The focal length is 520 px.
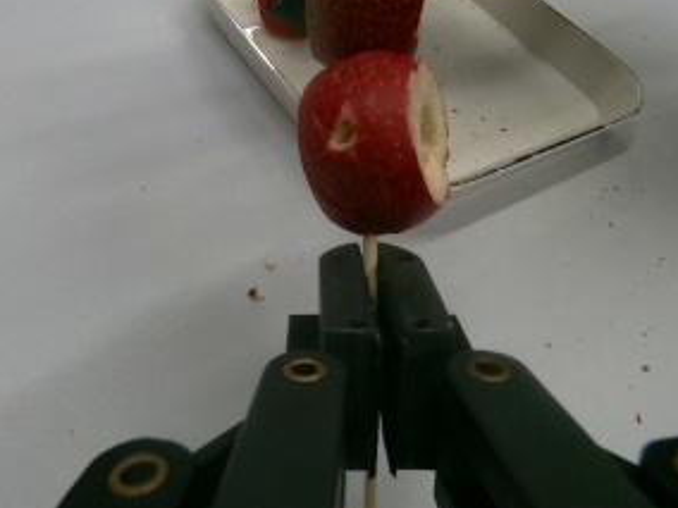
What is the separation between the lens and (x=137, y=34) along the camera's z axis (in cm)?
19.4

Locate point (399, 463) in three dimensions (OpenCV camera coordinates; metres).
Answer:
(0.009, 0.031, 0.077)

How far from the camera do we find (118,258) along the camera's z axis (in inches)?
5.40

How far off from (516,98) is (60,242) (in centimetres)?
18.2

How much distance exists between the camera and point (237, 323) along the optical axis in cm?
13.4

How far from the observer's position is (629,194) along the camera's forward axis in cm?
20.5

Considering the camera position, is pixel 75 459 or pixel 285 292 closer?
pixel 75 459

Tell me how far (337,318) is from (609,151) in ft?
0.615

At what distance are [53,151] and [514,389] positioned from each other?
14.8 cm

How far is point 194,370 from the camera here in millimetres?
124

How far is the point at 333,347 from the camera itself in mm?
77

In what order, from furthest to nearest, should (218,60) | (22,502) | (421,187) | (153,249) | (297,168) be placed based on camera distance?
(218,60) → (297,168) → (153,249) → (22,502) → (421,187)

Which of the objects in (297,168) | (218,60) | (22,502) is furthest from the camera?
(218,60)

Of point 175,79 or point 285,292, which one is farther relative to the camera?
point 175,79

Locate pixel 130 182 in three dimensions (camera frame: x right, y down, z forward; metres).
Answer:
(-0.063, -0.022, 0.153)

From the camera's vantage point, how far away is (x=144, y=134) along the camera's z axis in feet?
0.543

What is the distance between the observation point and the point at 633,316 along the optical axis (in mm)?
168

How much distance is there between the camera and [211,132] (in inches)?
6.81

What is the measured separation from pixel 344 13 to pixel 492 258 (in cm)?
10.4

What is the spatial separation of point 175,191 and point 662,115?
8.84 inches

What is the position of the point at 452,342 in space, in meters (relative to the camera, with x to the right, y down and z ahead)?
(0.016, 0.013, 0.075)
